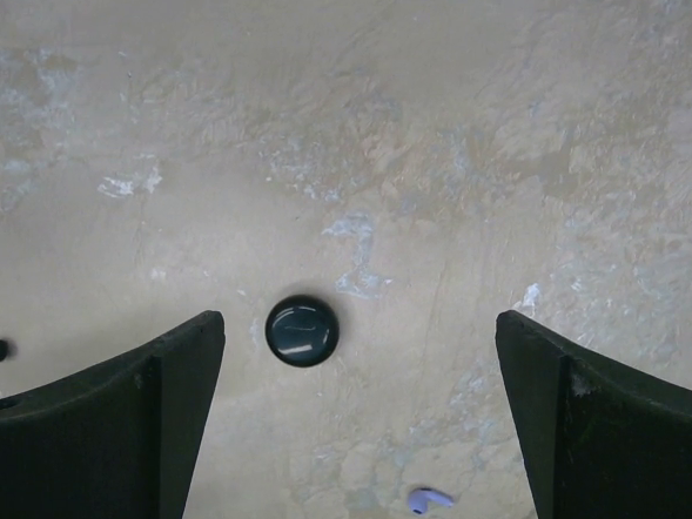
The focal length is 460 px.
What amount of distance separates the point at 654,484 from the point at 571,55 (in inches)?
10.72

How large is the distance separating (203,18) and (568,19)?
220mm

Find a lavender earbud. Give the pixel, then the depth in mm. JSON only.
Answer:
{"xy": [428, 499], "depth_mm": 326}

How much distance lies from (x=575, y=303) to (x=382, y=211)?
0.140 metres

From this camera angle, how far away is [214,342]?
0.142 meters

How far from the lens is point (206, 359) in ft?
0.441

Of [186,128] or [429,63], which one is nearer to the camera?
[429,63]

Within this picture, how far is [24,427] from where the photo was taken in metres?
0.064

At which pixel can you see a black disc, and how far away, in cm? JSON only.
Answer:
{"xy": [302, 330], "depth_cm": 29.7}

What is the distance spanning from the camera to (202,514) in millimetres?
353

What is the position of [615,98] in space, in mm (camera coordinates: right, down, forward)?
(163, -98, 273)

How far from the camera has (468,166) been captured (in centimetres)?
28.9

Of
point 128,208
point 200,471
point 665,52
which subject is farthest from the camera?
point 200,471

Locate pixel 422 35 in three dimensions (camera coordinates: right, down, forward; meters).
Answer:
(0.046, -0.135, 0.279)

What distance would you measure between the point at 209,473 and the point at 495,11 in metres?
0.371

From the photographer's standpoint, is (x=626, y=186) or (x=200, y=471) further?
(x=200, y=471)

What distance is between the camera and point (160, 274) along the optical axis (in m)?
0.322

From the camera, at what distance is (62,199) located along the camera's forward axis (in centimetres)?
31.9

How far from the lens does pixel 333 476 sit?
1.101 feet
